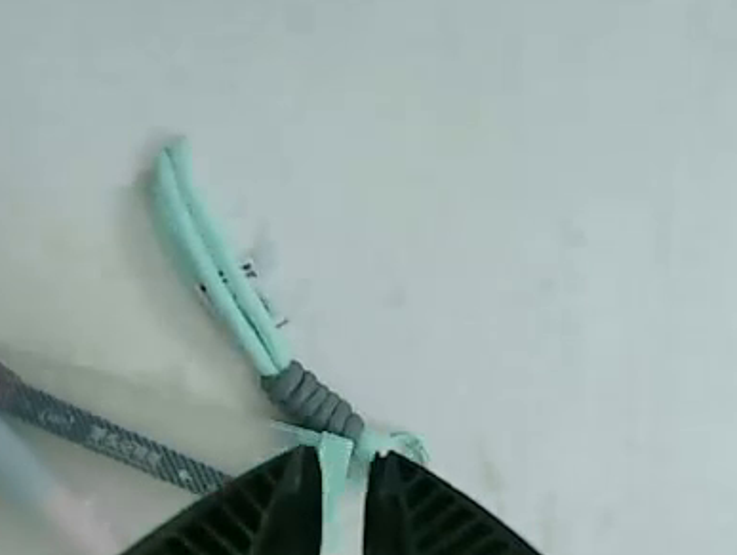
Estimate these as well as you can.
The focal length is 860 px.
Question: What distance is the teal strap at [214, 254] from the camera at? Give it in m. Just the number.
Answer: 0.293

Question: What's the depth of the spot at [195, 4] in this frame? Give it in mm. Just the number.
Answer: 334

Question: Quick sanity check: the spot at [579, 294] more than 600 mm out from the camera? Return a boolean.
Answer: false

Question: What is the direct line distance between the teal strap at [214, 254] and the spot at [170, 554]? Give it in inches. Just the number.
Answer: 7.6

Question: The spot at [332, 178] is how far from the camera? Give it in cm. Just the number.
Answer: 32.0

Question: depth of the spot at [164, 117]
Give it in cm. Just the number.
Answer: 31.7

